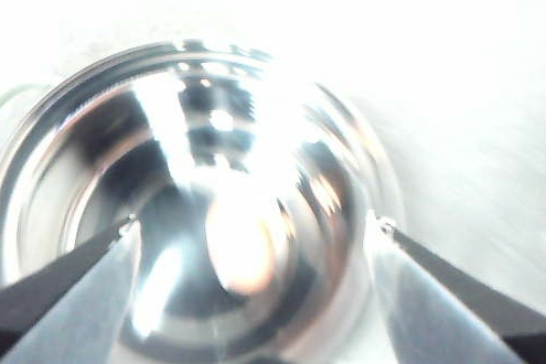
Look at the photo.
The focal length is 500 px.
[INFO] end effector to the pot seen at (17, 180) axial: 5.5 in.
[INFO] lateral correction for the pot seen at (17, 180): Left.
